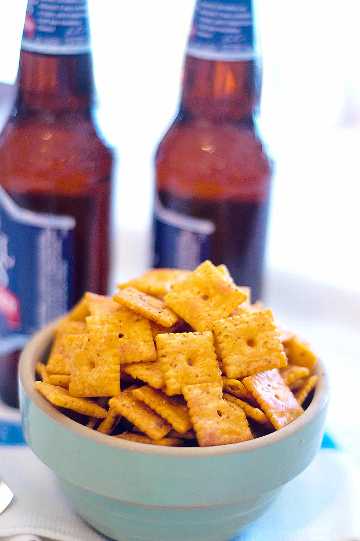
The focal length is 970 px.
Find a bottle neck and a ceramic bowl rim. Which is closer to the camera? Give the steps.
Bottle neck: at (54, 83), depth ≈ 48.1 cm
Ceramic bowl rim: at (142, 448), depth ≈ 34.6 cm
Compare the depths: 34.6 < 48.1
Closer: ceramic bowl rim
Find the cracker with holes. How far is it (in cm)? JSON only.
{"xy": [204, 297], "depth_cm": 39.0}
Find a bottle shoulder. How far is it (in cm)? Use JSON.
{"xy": [212, 161], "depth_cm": 50.1}
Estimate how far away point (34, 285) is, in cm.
48.4
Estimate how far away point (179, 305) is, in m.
0.385
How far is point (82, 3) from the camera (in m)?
0.472
